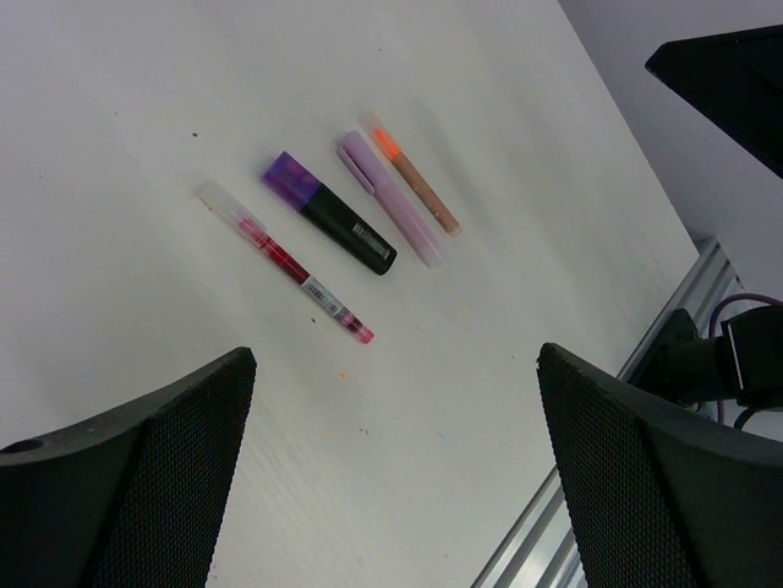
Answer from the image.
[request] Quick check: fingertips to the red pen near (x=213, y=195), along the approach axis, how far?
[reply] 15.4 cm
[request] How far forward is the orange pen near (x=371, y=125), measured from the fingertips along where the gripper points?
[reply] 26.9 cm
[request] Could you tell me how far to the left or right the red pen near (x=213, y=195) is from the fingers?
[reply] Left: 11.2 cm
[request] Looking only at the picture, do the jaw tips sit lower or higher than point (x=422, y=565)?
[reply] Higher
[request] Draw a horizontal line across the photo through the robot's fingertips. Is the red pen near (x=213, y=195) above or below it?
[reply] Above
